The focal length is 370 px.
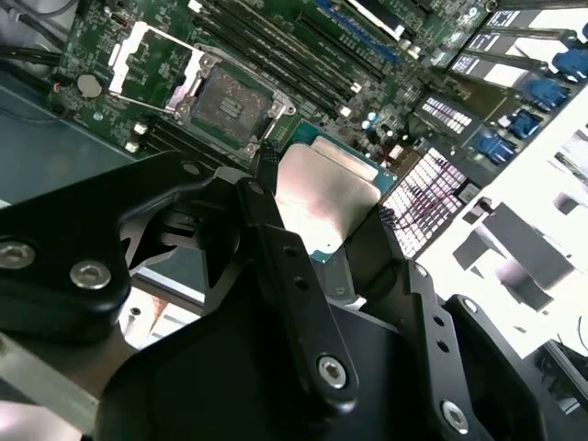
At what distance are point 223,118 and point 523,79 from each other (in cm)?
23.7

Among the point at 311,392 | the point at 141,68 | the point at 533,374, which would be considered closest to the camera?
the point at 311,392

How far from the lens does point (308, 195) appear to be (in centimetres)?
14.4

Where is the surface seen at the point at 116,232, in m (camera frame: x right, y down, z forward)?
(-0.036, 0.003, 0.074)

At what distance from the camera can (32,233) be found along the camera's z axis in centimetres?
6.5

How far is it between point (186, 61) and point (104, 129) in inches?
4.10

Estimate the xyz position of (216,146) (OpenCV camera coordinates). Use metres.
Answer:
(-0.073, -0.070, 0.353)

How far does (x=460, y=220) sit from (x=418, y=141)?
12.7 centimetres

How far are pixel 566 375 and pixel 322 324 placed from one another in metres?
1.517

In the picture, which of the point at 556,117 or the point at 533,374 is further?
the point at 556,117

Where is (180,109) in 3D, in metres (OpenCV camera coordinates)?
(-0.100, -0.098, 0.326)

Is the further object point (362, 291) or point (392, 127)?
point (392, 127)

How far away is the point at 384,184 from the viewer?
0.142 m

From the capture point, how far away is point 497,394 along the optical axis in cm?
8.9

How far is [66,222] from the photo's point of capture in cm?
7.1

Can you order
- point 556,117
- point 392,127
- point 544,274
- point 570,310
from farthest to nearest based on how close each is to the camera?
point 570,310
point 392,127
point 544,274
point 556,117

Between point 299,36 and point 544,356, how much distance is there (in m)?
1.419

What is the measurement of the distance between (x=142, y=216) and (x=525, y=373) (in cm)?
10.1

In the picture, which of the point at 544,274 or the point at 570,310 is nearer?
the point at 544,274

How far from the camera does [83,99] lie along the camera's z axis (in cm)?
32.6

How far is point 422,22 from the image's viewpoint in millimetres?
305

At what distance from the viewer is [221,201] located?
10.7cm

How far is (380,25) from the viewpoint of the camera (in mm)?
242
